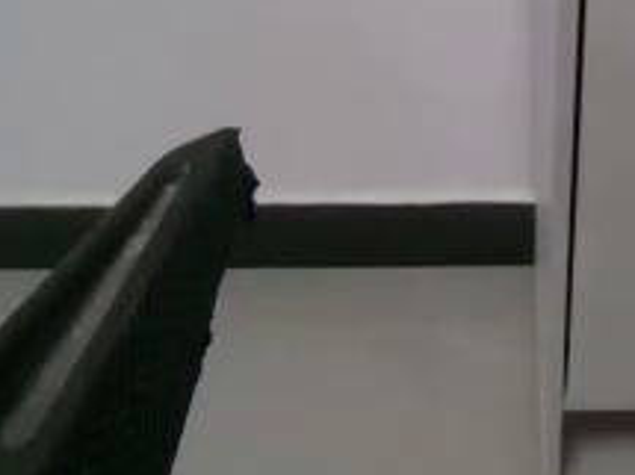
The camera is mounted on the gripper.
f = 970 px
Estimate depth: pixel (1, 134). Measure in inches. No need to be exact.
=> 25
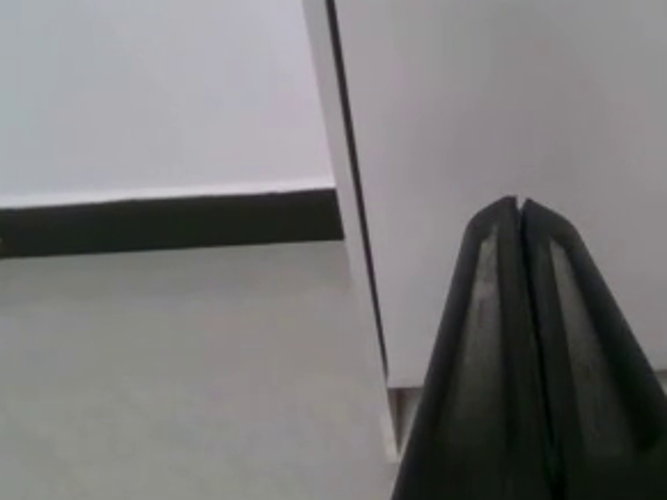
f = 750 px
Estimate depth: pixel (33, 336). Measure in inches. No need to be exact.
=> 23
